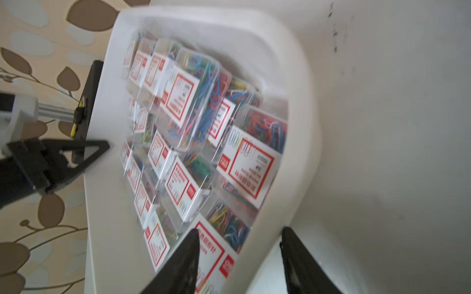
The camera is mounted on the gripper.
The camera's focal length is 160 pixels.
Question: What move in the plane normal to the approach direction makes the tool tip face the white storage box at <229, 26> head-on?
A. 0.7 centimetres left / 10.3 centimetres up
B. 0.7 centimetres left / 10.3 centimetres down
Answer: A

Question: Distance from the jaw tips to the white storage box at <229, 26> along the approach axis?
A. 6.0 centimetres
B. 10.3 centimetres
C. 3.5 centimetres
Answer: A

